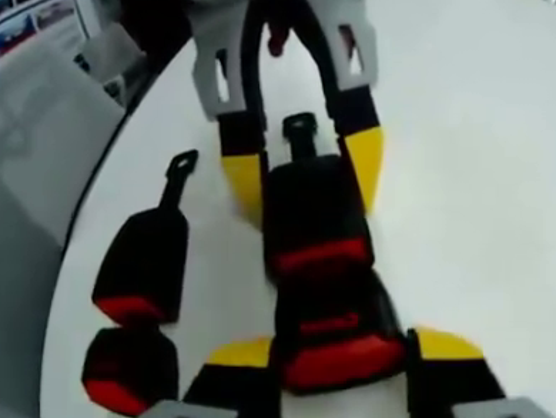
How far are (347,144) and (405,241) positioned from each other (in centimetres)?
6.1

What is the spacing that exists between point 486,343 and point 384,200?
0.337 ft

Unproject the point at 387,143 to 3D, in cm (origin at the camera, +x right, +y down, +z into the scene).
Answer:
(7.9, -4.9, 20.7)

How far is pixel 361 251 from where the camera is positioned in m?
0.128

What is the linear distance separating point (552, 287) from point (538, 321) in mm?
23

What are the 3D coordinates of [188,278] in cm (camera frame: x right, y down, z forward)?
(-5.5, 4.2, 17.5)

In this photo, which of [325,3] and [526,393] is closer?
[526,393]

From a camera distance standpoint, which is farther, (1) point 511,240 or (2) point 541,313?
(1) point 511,240

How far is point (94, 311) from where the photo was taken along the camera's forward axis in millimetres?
178

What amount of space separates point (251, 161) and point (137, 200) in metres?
0.141

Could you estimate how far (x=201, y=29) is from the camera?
13.0cm

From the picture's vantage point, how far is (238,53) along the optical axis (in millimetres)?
134

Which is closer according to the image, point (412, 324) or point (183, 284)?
point (412, 324)

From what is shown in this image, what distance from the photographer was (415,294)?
131 millimetres

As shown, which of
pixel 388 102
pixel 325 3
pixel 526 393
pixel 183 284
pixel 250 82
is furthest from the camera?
pixel 388 102

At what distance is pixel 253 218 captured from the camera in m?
0.189

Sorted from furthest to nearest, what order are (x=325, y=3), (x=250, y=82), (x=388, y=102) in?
(x=388, y=102)
(x=250, y=82)
(x=325, y=3)

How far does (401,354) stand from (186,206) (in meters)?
0.177

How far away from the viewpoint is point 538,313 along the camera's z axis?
100mm

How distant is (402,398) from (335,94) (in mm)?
146

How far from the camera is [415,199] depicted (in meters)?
0.168

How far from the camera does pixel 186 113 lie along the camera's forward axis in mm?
331

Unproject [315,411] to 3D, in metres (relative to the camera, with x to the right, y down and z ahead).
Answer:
(0.012, 0.089, 0.110)
